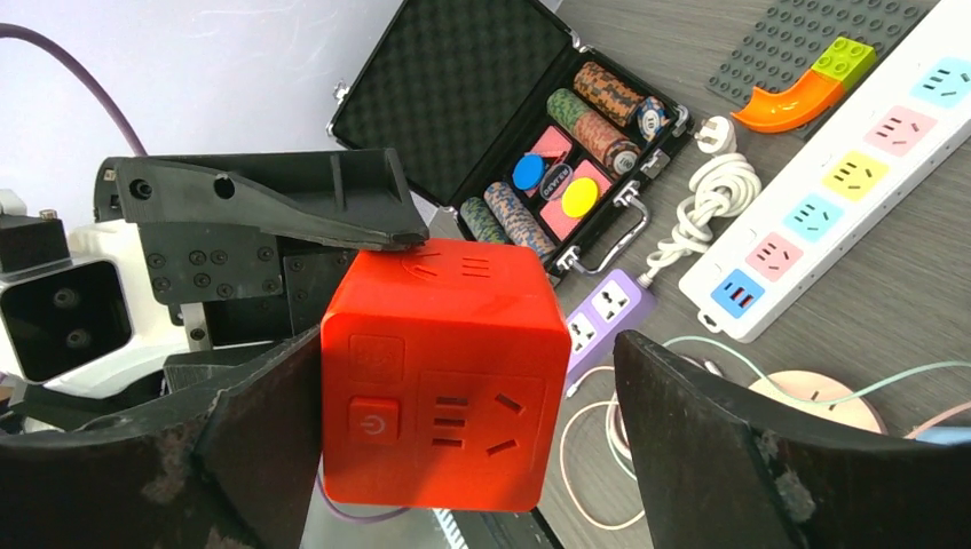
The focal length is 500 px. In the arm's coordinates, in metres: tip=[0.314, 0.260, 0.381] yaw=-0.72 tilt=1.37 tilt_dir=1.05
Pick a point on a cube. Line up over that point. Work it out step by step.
Cube: pixel (441, 379)
Where the gripper would land: (478, 331)
Gap right in the picture ≈ 0.011 m (as if seen from straight overhead; perspective puts the point's pixel left of the landing spot)
Gap up in the picture ≈ -0.019 m
Picture right, in the arm's axes = (cos(yaw), sin(yaw)) = (cos(-0.72), sin(-0.72)) = (0.752, -0.659)
Picture up, in the arm's axes = (-sin(yaw), cos(yaw)) = (0.659, 0.752)
Move = gap right · picture right + gap up · picture up = 0.011 · (0.752, -0.659) + (-0.019) · (0.659, 0.752) = (-0.004, -0.022) m
Goal = tip + move = (0.314, 0.260) + (-0.004, -0.022) = (0.310, 0.238) m
Distance to move = √((-0.004)² + (-0.022)²) = 0.022 m
Lined up before the move (within 0.02 m)? 0.022 ≥ 0.02, so no
